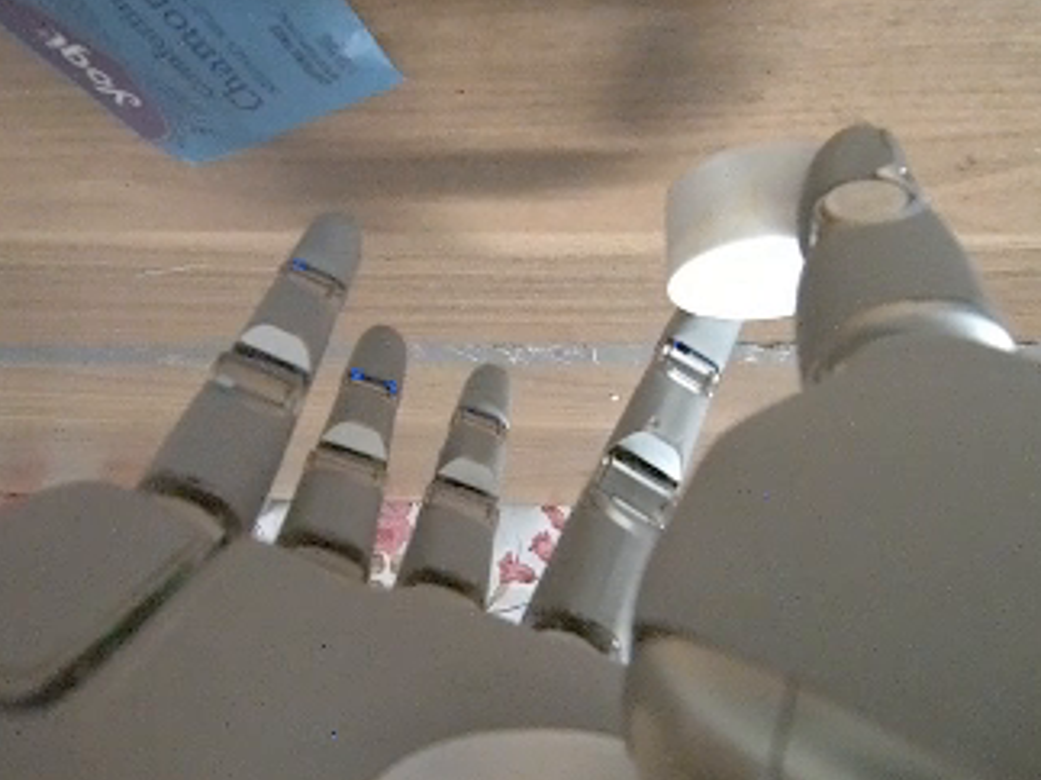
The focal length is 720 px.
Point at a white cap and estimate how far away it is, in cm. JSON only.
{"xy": [733, 201], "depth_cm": 13.1}
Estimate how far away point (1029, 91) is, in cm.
17.1
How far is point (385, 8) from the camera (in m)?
0.155
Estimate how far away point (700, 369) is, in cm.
15.4
